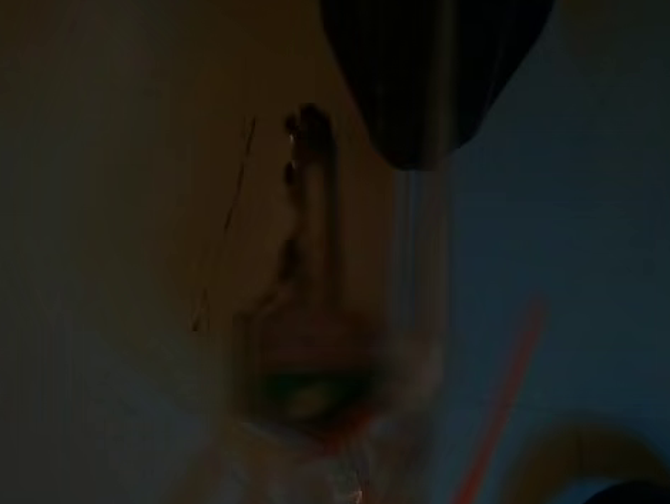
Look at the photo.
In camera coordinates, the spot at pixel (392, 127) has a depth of 80 mm.
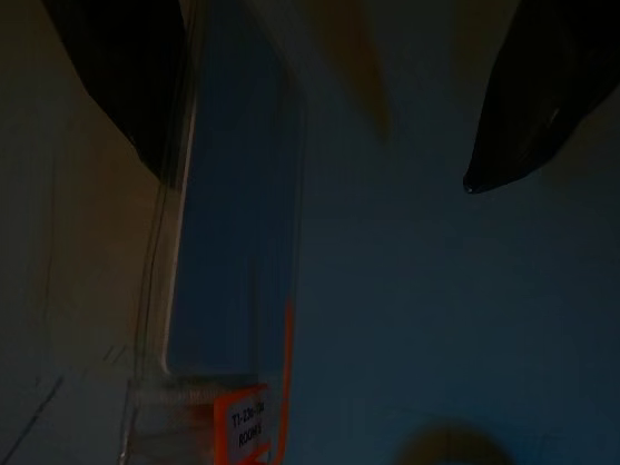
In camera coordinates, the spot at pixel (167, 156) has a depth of 87 mm.
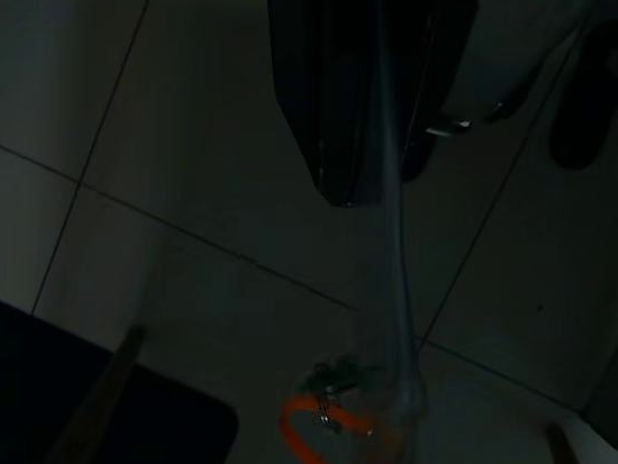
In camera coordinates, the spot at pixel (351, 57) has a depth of 68 mm.
